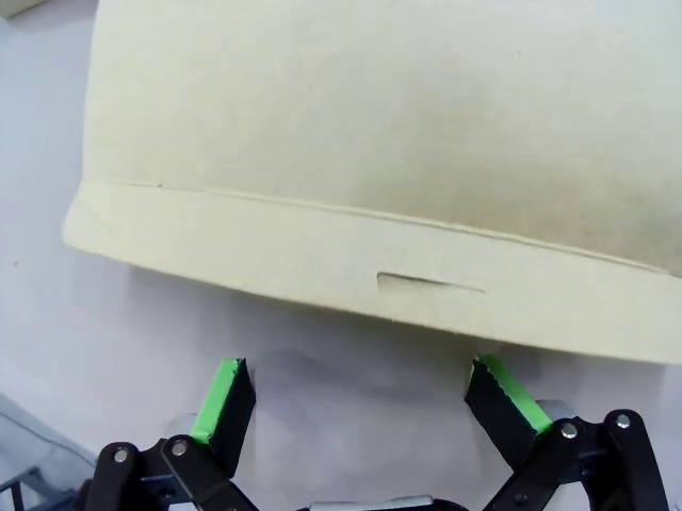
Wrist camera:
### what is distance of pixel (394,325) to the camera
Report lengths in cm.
14.6 cm.

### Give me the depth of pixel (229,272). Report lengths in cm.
9.1 cm.

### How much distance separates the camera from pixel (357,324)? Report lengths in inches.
5.8 in.

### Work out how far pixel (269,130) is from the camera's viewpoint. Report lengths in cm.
9.7 cm.

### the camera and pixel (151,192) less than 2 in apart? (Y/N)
N.

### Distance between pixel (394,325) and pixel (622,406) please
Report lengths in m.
0.114 m.

